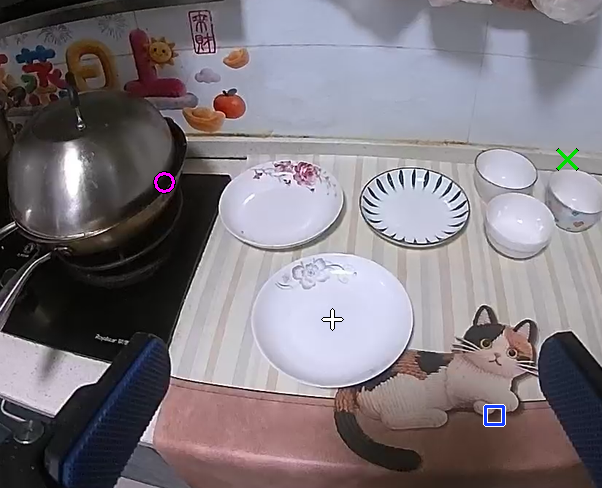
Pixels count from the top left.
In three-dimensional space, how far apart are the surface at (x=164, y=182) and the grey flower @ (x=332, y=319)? 301 millimeters
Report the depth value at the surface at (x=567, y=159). 750 millimeters
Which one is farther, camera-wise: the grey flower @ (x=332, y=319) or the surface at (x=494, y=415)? the grey flower @ (x=332, y=319)
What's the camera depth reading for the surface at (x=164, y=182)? 607 millimeters
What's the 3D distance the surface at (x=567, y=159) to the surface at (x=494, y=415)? 540 millimeters
